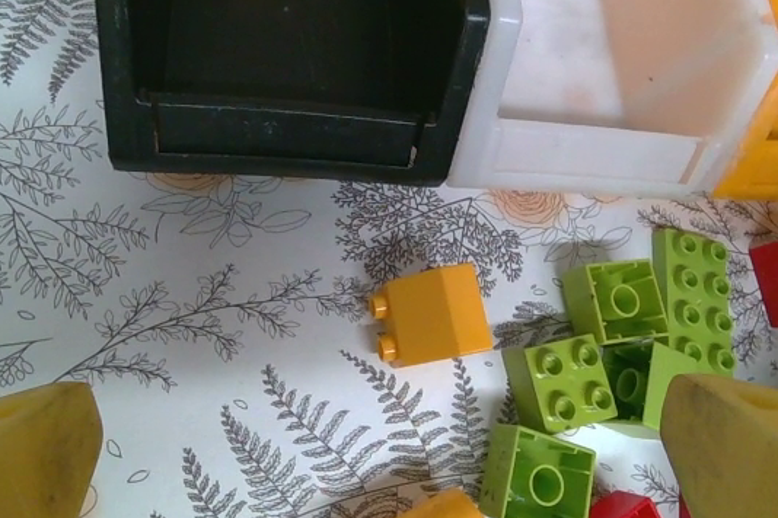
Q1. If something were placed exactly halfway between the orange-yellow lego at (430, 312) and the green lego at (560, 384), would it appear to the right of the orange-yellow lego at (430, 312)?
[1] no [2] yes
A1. 2

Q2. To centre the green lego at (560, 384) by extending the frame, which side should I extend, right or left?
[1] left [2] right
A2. 2

